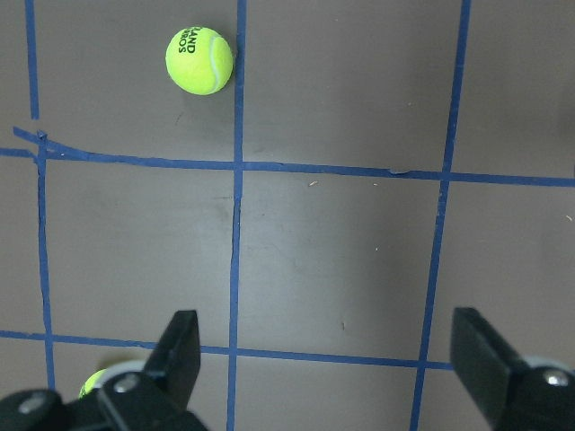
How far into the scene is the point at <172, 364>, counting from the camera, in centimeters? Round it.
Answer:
11 cm
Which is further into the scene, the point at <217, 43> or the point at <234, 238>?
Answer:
the point at <234, 238>
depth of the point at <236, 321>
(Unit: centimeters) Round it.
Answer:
52 cm
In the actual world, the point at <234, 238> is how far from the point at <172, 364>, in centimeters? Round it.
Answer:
39 cm
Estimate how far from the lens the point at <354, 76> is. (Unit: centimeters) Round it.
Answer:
46 cm
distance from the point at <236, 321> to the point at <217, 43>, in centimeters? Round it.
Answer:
32 cm
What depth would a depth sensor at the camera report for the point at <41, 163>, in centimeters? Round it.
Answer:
49 cm
